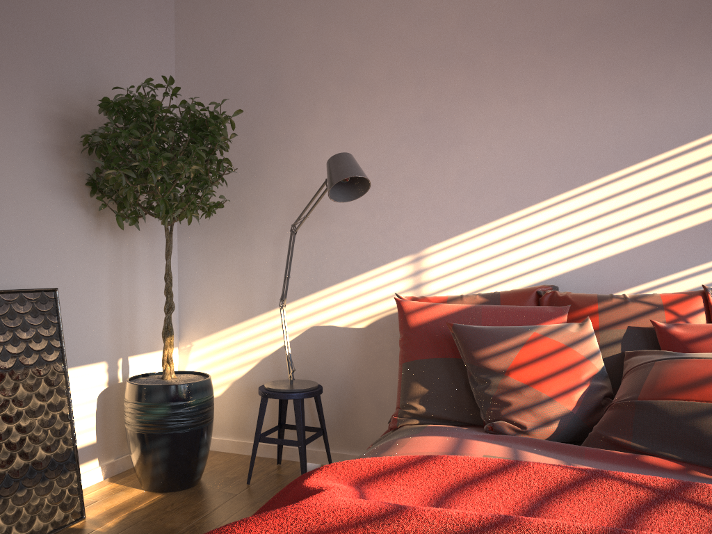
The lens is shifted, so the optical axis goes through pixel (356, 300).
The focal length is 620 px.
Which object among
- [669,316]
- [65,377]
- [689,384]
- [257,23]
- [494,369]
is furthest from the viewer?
[257,23]

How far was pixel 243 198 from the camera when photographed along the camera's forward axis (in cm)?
357

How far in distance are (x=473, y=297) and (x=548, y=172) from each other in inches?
28.0

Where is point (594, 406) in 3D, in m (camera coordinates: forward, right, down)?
(2.17, 0.84, 0.37)

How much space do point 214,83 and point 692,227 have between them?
2.65 meters

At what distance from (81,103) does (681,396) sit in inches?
114

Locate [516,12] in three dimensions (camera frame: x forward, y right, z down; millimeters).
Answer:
(2978, 775, -1396)

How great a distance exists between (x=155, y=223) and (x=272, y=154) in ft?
2.59

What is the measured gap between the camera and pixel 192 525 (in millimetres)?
2644

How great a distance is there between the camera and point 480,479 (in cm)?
147

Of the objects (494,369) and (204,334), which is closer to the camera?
(494,369)

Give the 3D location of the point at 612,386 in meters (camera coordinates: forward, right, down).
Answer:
(2.42, 1.01, 0.34)

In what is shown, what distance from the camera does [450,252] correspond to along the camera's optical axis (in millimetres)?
3150

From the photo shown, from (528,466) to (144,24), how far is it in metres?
3.17

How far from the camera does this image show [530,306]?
2.65 meters

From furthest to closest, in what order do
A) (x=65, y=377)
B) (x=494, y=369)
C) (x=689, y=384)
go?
(x=65, y=377)
(x=494, y=369)
(x=689, y=384)

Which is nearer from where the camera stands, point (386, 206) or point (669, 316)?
point (669, 316)

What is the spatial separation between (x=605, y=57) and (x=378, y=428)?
2150mm

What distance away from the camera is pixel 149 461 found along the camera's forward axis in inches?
117

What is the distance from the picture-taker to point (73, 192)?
9.79 feet

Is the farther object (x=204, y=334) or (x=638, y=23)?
(x=204, y=334)

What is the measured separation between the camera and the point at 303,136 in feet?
11.2

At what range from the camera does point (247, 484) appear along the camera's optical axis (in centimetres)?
313
